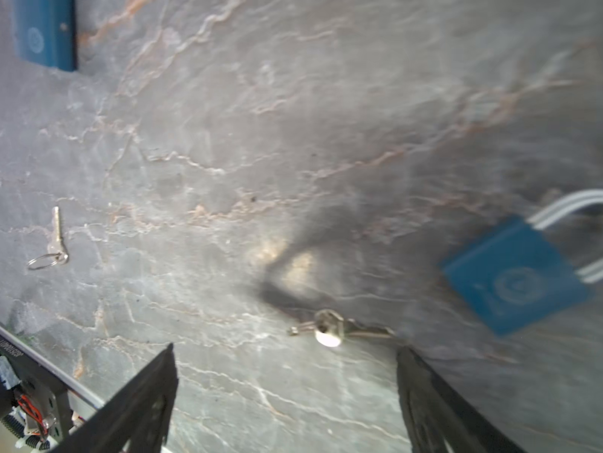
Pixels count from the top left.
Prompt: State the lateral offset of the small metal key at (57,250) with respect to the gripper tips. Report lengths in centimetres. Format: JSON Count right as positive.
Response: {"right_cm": -17.0}

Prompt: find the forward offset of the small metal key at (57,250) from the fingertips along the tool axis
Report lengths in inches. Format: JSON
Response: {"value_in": 3.9}

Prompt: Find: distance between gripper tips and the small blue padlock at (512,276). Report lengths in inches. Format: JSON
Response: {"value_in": 3.0}

